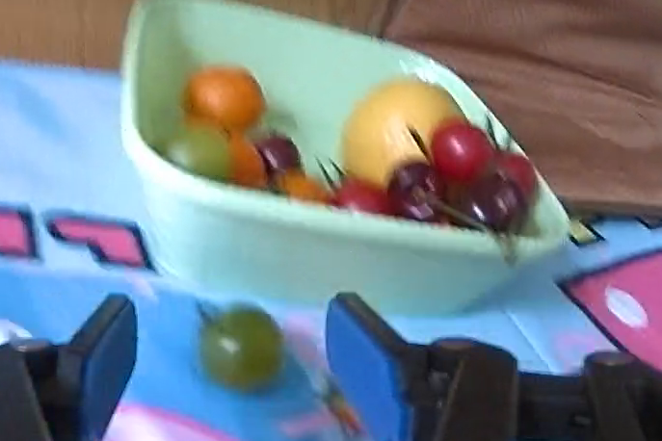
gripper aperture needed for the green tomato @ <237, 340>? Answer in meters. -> 0.026 meters
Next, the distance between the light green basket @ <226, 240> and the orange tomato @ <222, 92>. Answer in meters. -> 0.107 meters
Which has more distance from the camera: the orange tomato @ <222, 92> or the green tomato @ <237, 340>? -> the orange tomato
